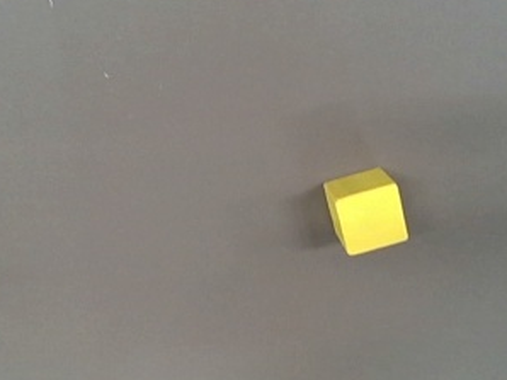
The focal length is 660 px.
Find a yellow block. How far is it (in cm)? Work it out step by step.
Position in the image: (363, 201)
Edge pixels: (356, 174), (377, 248)
Size in the image = sqrt((377 - 356)^2 + (248 - 174)^2) = 77 px
True size: about 6.1 cm
Distance from the camera = focal length * true size / size in the image = 660 * 6.1 / 77 = 52.3 cm
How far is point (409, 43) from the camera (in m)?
0.506
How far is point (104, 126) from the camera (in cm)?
52.5
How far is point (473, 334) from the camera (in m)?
0.595
